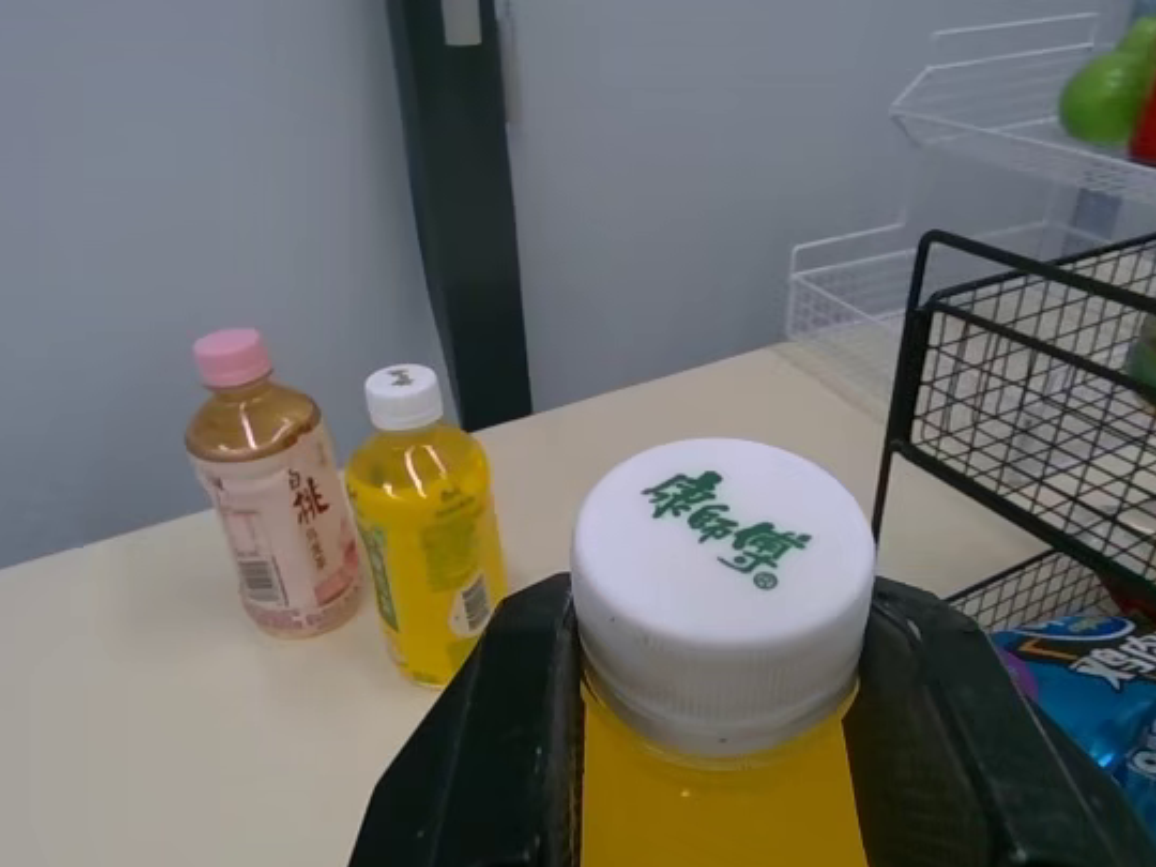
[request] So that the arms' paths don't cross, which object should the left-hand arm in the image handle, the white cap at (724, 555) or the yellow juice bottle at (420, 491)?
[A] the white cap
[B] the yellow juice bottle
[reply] [B] the yellow juice bottle
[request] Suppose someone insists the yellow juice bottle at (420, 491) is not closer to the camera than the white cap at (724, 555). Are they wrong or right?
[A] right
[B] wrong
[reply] [A] right
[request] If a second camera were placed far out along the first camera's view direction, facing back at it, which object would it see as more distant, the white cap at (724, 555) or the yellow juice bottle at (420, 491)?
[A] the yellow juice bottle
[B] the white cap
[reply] [B] the white cap
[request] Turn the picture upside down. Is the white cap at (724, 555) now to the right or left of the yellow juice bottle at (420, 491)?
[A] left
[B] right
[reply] [A] left
